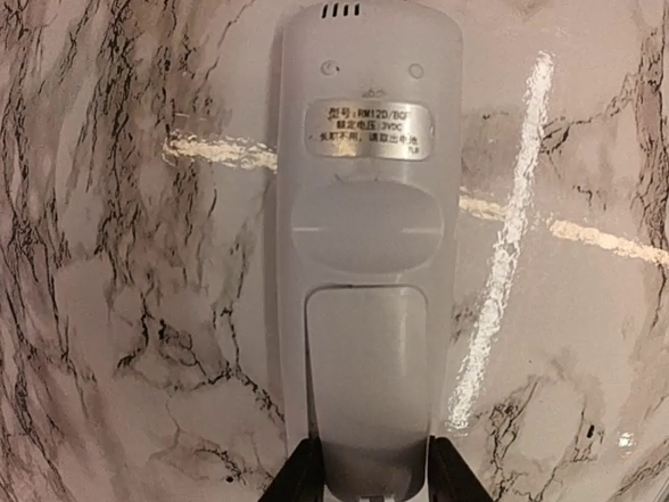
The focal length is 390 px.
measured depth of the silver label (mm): 77
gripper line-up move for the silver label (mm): left by 1, then up by 79
